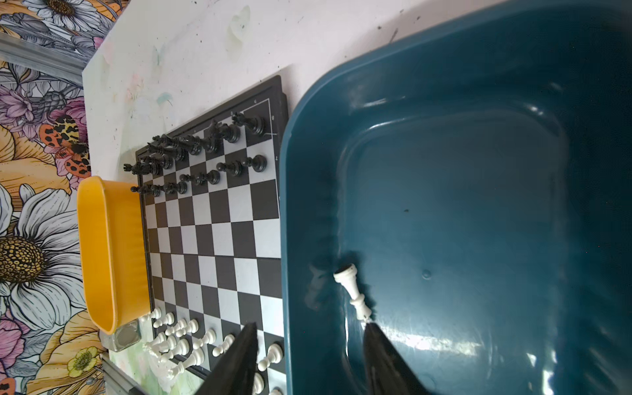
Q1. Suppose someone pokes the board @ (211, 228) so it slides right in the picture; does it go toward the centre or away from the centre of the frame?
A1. toward the centre

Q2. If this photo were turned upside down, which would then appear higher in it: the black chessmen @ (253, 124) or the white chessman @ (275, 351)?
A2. the white chessman

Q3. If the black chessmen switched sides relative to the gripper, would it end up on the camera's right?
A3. yes

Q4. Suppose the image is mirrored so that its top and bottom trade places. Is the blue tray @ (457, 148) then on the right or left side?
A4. right

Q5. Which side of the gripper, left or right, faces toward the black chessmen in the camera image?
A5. left

